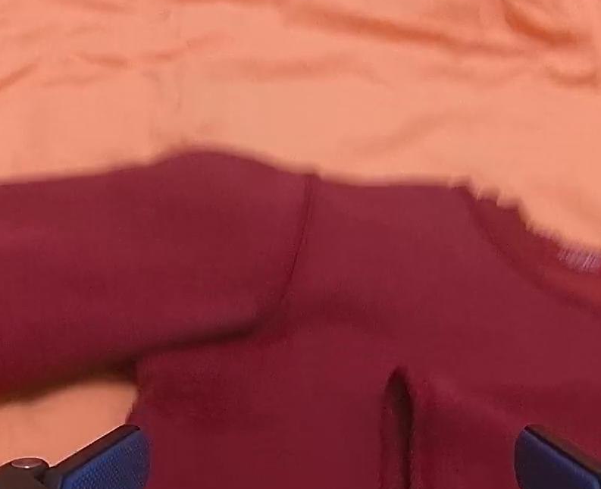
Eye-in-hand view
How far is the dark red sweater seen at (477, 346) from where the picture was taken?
Its depth is about 23.3 centimetres.
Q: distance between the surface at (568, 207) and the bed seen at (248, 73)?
Roughly 27.9 centimetres in a straight line.
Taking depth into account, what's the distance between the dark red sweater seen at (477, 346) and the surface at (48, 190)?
The distance is about 22.0 centimetres.
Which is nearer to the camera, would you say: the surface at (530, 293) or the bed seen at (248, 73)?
The closer one is the surface at (530, 293).
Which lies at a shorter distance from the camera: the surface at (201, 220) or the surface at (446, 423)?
Going with the surface at (446, 423).
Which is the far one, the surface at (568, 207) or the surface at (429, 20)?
The surface at (429, 20) is the farther one.
